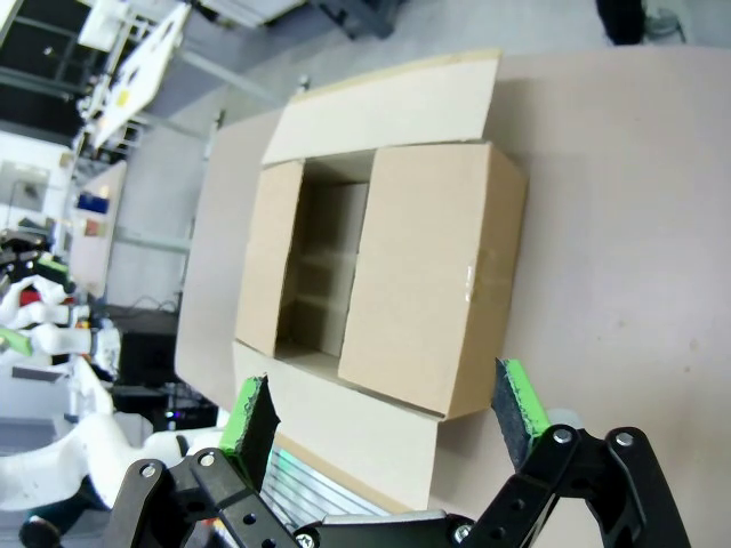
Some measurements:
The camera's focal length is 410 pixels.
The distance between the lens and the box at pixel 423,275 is 37.0 cm.
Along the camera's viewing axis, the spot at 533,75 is 42.4 cm out.
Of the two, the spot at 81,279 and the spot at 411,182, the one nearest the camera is the spot at 411,182.
